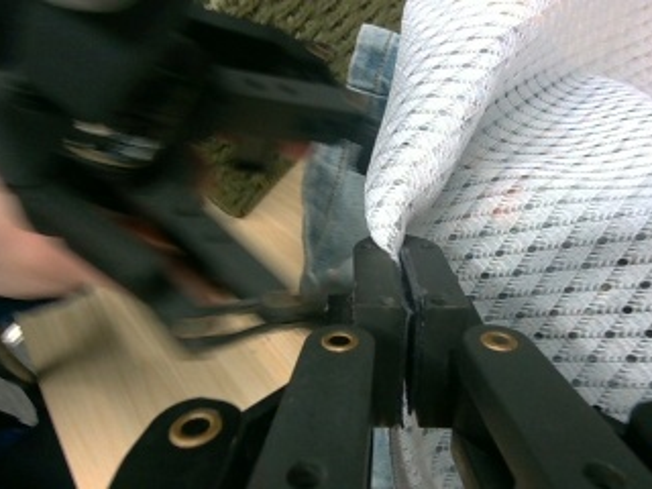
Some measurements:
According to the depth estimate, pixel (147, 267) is 10.7 cm from the camera.
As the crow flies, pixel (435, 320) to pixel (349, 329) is 1.5 cm.
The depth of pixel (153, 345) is 30.1 cm.
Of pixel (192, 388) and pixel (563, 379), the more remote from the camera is pixel (192, 388).
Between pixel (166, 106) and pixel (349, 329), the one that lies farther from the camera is pixel (166, 106).
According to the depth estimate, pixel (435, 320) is 7.5 cm from the camera.
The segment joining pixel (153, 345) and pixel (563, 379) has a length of 28.7 cm.
